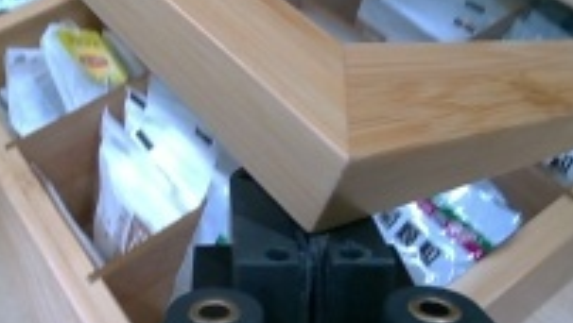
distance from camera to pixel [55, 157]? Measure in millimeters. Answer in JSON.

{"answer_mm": 236}

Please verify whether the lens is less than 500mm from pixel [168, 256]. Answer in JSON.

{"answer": true}

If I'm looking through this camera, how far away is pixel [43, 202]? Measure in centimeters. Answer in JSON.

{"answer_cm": 20.6}

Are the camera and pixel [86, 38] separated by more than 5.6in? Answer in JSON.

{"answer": true}

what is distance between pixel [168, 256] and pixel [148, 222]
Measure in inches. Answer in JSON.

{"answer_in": 0.7}

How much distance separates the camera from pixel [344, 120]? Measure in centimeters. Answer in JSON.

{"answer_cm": 8.4}

